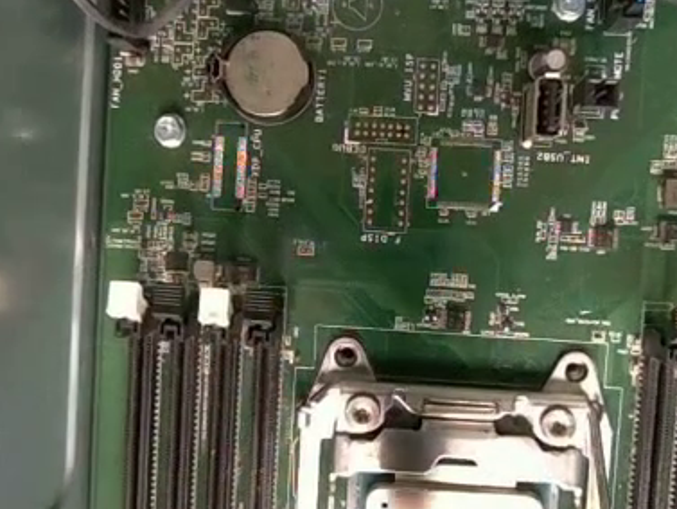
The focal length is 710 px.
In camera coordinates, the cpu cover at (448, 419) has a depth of seventeen centimetres.
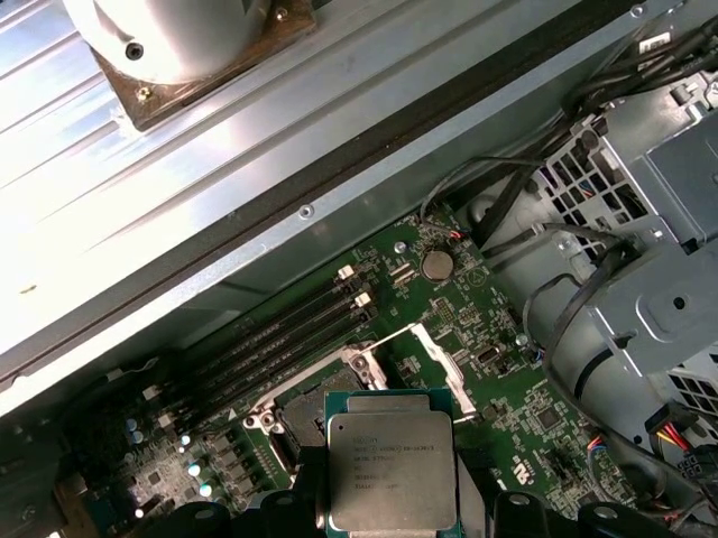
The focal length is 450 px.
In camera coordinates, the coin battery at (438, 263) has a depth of twenty-nine centimetres.
